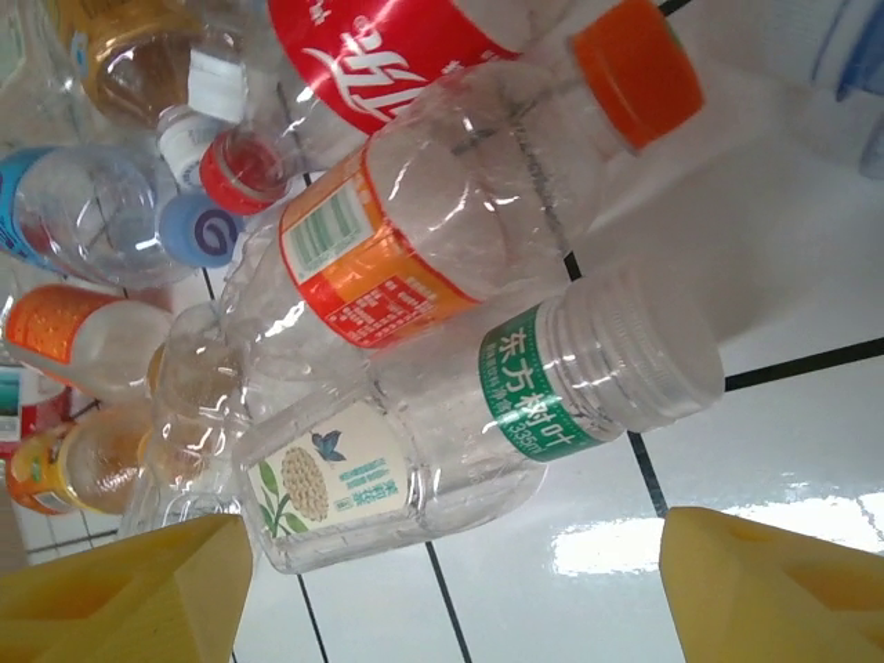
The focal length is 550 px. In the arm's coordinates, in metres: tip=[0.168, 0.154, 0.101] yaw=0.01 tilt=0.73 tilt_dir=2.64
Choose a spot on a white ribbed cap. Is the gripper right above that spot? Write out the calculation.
White ribbed cap: at (216, 82)
Going straight down, the gripper lands at: (579, 455)
Gap right in the picture ~ -0.140 m
Gap up in the picture ~ 0.115 m
Picture right, in the arm's axes = (cos(yaw), sin(yaw)) = (cos(0.01), sin(0.01)) = (1.000, 0.010)
Picture up, in the arm's axes = (-sin(yaw), cos(yaw)) = (-0.010, 1.000)
Move = gap right * picture right + gap up * picture up = -0.140 * (1.000, 0.010) + 0.115 * (-0.010, 1.000) = (-0.141, 0.114) m
New position = tip + move = (0.168, 0.154) + (-0.141, 0.114) = (0.027, 0.268) m
Length of the move = sqrt((-0.141)**2 + 0.114**2) = 0.181 m
Lined up (within 0.02 m)? 0.181 >= 0.02, so no
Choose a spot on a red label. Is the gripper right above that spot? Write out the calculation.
Red label: at (369, 61)
Going straight down, the gripper lands at: (579, 455)
Gap right in the picture ~ -0.051 m
Gap up in the picture ~ 0.099 m
Picture right, in the arm's axes = (cos(yaw), sin(yaw)) = (cos(0.01), sin(0.01)) = (1.000, 0.010)
Picture up, in the arm's axes = (-sin(yaw), cos(yaw)) = (-0.010, 1.000)
Move = gap right * picture right + gap up * picture up = -0.051 * (1.000, 0.010) + 0.099 * (-0.010, 1.000) = (-0.052, 0.098) m
New position = tip + move = (0.168, 0.154) + (-0.052, 0.098) = (0.116, 0.252) m
Length of the move = sqrt((-0.052)**2 + 0.098**2) = 0.111 m
Lined up (within 0.02 m)? 0.111 >= 0.02, so no
